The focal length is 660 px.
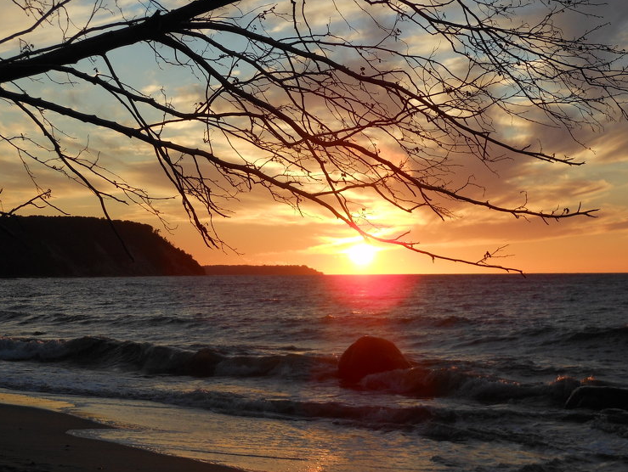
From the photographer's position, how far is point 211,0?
10.6ft

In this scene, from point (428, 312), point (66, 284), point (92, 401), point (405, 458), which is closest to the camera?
point (405, 458)

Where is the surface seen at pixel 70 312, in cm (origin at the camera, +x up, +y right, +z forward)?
(-421, -1333, 3743)

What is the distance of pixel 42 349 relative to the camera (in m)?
21.1

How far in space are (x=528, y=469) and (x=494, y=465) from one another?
1.35 feet

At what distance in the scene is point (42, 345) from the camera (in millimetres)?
21601

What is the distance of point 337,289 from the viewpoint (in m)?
78.0

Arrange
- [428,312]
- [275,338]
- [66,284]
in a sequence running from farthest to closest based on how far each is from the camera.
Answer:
[66,284] → [428,312] → [275,338]

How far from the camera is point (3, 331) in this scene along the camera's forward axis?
27661 mm

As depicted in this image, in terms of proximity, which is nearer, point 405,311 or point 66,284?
point 405,311

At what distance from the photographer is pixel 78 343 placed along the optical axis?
70.8ft

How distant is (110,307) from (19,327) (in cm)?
1297

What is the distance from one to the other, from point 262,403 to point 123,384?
432 centimetres

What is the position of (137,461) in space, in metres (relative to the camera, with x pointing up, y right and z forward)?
(-2.41, -1.88, 7.27)

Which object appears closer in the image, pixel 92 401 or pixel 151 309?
pixel 92 401

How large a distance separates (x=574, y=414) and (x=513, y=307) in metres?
30.5

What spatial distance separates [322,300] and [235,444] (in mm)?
44502

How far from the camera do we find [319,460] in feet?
25.1

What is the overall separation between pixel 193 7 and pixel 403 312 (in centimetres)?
3525

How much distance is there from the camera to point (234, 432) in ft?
30.9

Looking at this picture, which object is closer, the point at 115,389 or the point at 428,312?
the point at 115,389

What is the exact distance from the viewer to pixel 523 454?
8.02 meters

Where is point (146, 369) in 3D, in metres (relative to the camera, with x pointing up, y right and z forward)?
(-3.57, -4.46, 18.10)
